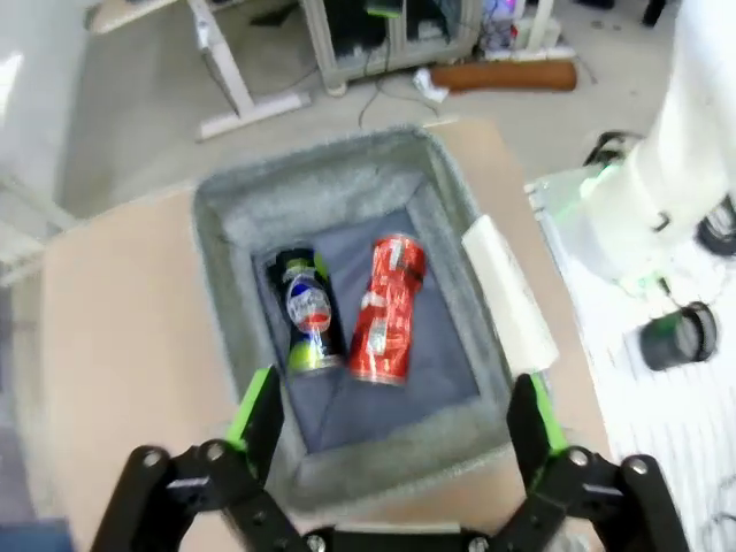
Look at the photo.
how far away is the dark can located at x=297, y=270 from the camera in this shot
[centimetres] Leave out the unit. 35.3
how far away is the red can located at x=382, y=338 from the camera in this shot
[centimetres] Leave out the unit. 33.5
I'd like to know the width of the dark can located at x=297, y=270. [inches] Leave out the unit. 1.8
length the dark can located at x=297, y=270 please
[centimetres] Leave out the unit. 10.8
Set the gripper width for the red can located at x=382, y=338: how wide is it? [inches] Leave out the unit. 1.7
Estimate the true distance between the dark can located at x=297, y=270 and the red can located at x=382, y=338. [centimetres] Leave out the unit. 9.2
